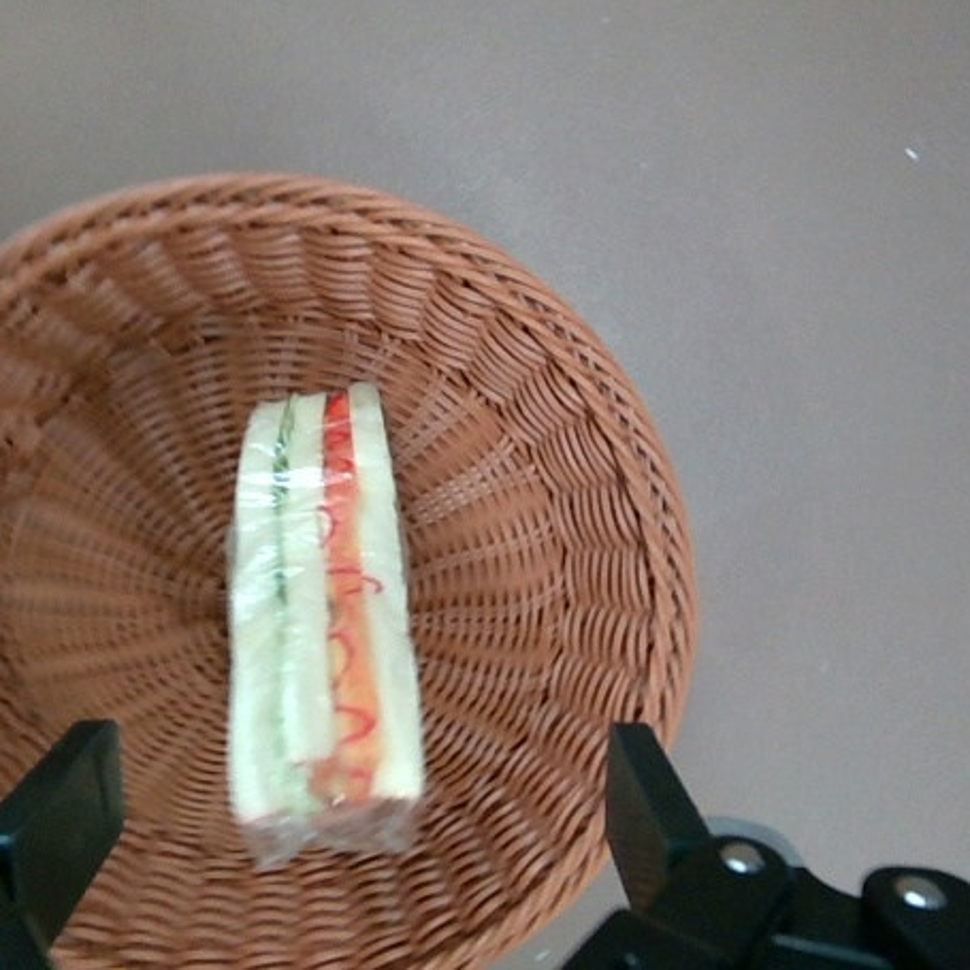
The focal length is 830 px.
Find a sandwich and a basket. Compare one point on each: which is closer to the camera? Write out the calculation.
Sandwich: pixel (320, 617), depth ≈ 23.2 cm
Basket: pixel (20, 376), depth ≈ 28.6 cm
Comparison: 23.2 < 28.6
Closer to the camera: sandwich
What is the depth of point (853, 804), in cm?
34.4
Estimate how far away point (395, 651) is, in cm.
23.1
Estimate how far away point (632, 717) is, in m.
0.285
